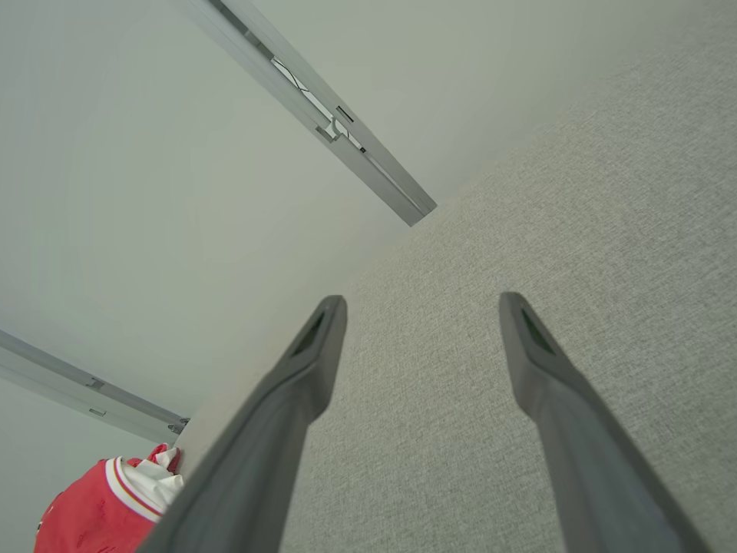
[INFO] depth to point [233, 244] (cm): 85.0
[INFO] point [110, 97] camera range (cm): 69.4
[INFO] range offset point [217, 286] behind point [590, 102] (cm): 58.5
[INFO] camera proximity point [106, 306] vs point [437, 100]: point [437, 100]
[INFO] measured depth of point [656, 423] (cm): 14.7
